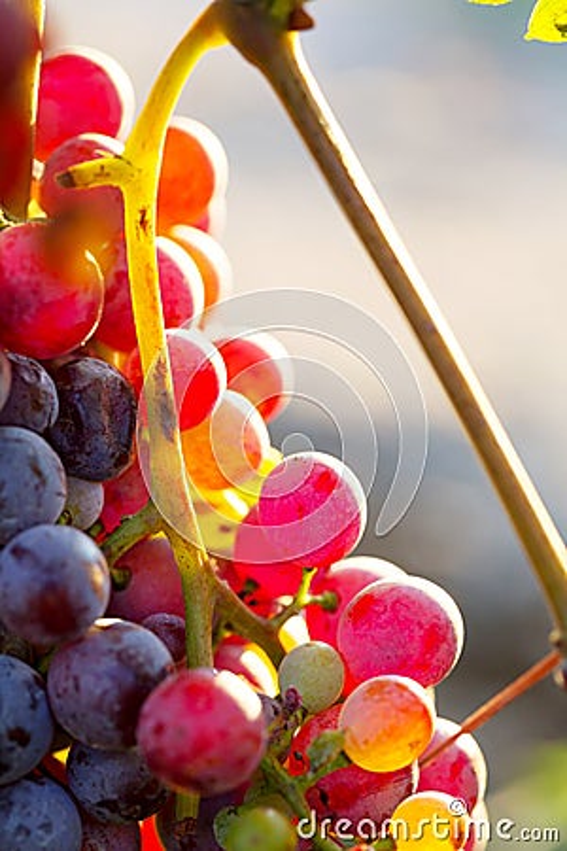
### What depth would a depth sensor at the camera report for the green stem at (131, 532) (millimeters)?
288mm

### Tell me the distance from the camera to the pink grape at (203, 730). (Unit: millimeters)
244mm

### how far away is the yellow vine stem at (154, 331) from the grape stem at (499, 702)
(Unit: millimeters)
69mm

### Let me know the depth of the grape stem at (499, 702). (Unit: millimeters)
248mm

